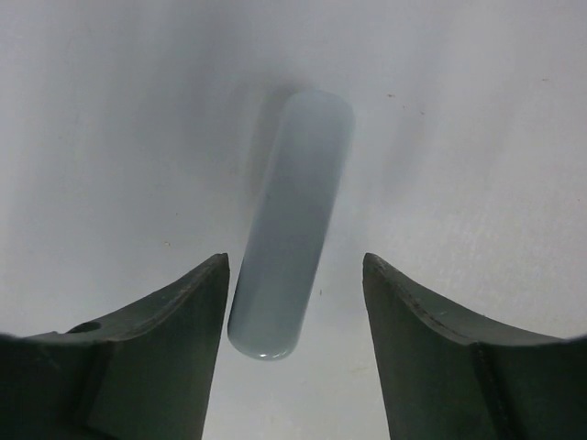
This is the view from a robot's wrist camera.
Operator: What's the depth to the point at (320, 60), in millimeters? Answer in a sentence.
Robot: In camera coordinates, the point at (320, 60) has a depth of 167 millimetres.
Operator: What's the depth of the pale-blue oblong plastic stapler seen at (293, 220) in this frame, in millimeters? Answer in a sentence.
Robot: The estimated depth of the pale-blue oblong plastic stapler seen at (293, 220) from the camera is 143 millimetres.
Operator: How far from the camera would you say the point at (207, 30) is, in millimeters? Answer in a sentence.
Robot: The point at (207, 30) lies at roughly 171 millimetres from the camera.
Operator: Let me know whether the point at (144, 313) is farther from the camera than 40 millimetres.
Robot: Yes.
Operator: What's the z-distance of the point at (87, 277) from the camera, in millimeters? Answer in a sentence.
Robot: The distance between the lens and the point at (87, 277) is 197 millimetres.
